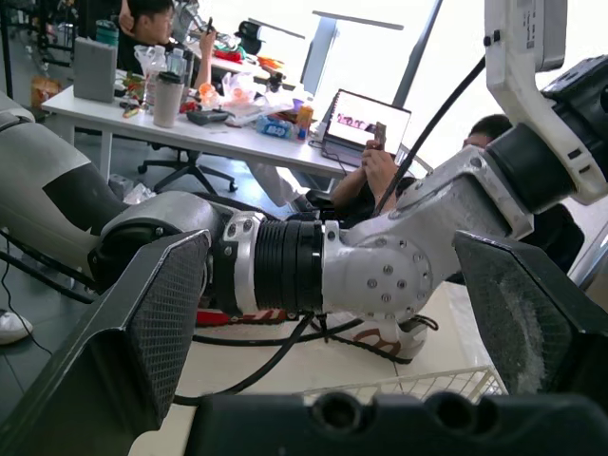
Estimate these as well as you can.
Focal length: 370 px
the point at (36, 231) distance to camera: 9.7 in
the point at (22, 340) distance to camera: 42.8 in
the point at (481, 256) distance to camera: 3.5 in
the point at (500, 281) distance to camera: 3.2 in
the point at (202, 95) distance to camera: 56.7 in
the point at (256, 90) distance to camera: 58.5 in
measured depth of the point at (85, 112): 41.0 in
